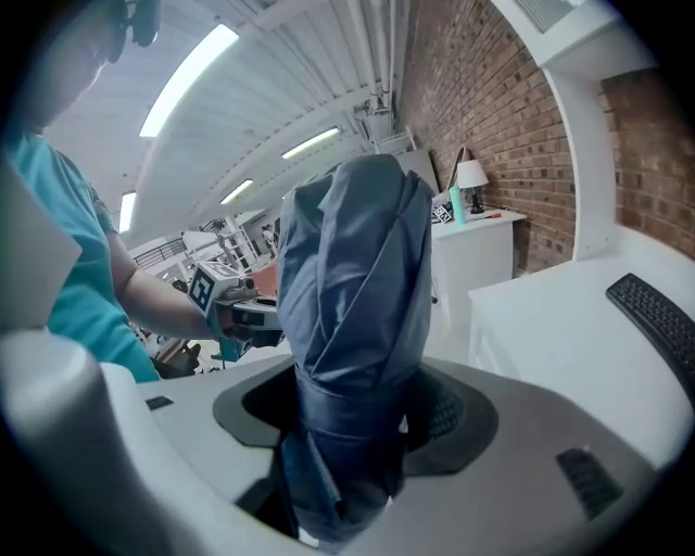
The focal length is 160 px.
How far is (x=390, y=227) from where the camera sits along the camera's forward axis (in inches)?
2.81

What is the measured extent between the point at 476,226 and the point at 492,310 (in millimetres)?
691

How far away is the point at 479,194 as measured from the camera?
3.506ft

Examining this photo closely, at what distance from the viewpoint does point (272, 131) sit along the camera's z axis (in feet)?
7.052

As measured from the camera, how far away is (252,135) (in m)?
1.989

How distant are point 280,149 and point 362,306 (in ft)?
12.854

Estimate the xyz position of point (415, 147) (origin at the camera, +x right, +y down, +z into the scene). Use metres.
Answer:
(1.026, -2.005, 2.053)

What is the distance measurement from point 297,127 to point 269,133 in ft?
1.587

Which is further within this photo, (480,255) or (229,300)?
(480,255)

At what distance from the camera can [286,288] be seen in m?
0.092

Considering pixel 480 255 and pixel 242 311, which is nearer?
pixel 242 311

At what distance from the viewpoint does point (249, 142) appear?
214.3cm

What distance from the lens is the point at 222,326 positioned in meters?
0.197

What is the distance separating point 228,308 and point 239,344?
64 millimetres

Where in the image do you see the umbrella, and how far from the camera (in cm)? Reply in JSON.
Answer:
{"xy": [352, 326], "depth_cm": 7.2}

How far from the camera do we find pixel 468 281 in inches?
34.35

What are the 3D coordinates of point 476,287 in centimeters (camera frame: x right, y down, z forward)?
(79.2, 6.5, 87.5)

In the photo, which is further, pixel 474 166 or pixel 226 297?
pixel 474 166
